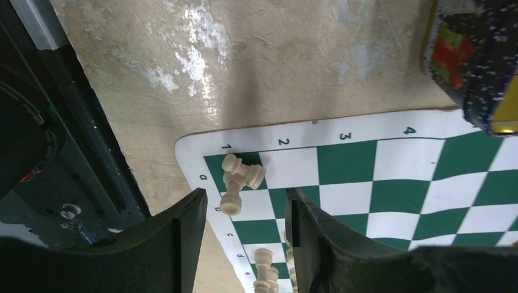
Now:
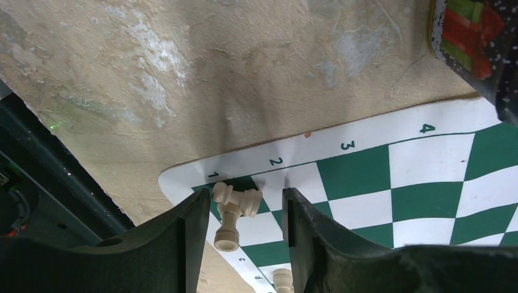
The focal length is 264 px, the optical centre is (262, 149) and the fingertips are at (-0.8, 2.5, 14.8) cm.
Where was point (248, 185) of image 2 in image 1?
[254, 161]
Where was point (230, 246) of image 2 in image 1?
[233, 209]
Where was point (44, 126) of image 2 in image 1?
[87, 79]
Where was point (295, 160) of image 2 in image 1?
[300, 143]
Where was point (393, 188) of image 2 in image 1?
[374, 180]
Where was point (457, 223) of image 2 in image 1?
[421, 220]
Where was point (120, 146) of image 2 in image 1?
[150, 108]
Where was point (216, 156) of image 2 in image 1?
[232, 130]
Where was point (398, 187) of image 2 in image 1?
[378, 180]
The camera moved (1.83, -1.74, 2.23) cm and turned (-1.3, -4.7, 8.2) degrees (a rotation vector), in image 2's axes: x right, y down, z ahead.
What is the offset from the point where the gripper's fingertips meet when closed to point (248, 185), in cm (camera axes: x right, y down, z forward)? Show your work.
In image 1: (254, 161)
Lens distortion: small
With the camera's turn undone = (254, 161) rotated by (1.3, 4.7, -8.2) degrees = (277, 154)
Parallax in y = 154 − 185 = -31 px
Pixels from centre = 154 − 149 = 5 px
Depth = (focal length × move down − pixels from centre × move ahead) / parallax = (264 × (-1.74) − 5 × 2.23) / (-31) = (-459.36 − 11.15) / (-31) = -470.51 / (-31) = 15.2 cm
Right of the camera = (x − centre x) × depth / focal length = (248 − 262) × 15.2 / 264 = -0.8 cm
Down from the camera = (y − centre y) × depth / focal length = (185 − 149) × 15.2 / 264 = 2.1 cm
From the fingertips = (right, down, depth) − fingertips = (-0.8, 2.1, 15.2) − (-0.8, 2.5, 14.8) = (0.0, -0.4, 0.4) cm
If I closed now, would that point be between the fingertips? maybe
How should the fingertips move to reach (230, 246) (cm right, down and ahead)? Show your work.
In image 1: (233, 209)
Lens distortion: small
With the camera's turn undone = (233, 209) rotated by (1.3, 4.7, -8.2) degrees = (263, 204)
Parallax in y = 204 − 246 = -42 px
Pixels from centre = 204 − 149 = 55 px
Depth = (focal length × move down − pixels from centre × move ahead) / parallax = (264 × (-1.74) − 55 × 2.23) / (-42) = (-459.36 − 122.65) / (-42) = -582.01 / (-42) = 13.9 cm
Right of the camera = (x − centre x) × depth / focal length = (230 − 262) × 13.9 / 264 = -1.7 cm
Down from the camera = (y − centre y) × depth / focal length = (246 − 149) × 13.9 / 264 = 5.1 cm
From the fingertips = (right, down, depth) − fingertips = (-1.7, 5.1, 13.9) − (-0.8, 2.5, 14.8) = (-0.9, 2.6, -0.9) cm
If I closed now, would that point be between the fingertips? maybe
